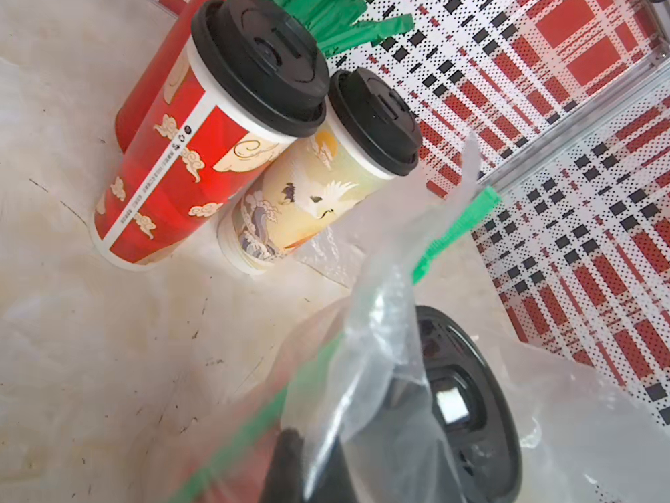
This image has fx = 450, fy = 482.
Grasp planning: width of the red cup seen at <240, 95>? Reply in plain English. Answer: Looks like 7.3 centimeters.
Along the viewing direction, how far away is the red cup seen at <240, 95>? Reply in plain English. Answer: I'd say 21.8 centimeters.
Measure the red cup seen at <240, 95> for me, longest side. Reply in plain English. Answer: 17.2 centimeters end to end.
